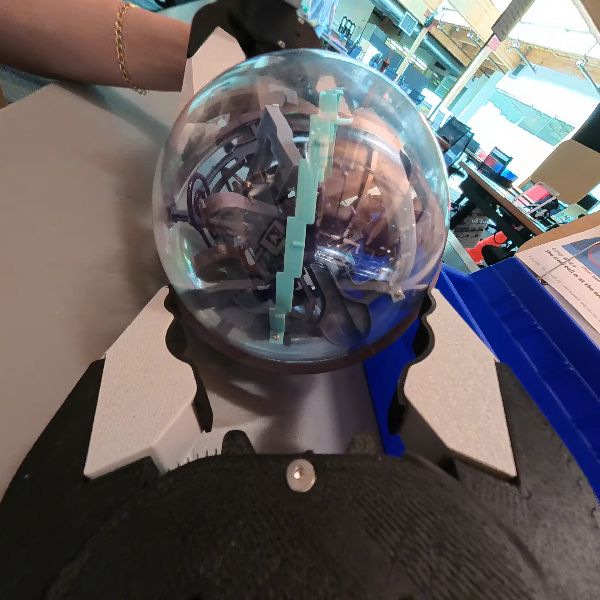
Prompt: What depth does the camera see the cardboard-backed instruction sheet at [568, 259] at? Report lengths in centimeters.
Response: 28.5 cm

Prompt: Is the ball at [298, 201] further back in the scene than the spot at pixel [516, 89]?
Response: no

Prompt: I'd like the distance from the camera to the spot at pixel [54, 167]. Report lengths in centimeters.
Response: 19.3 cm

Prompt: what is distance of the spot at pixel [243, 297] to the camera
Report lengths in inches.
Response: 4.2 in

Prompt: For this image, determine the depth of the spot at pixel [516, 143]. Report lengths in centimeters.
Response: 481.8 cm

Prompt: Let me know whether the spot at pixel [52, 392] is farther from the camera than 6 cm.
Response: yes

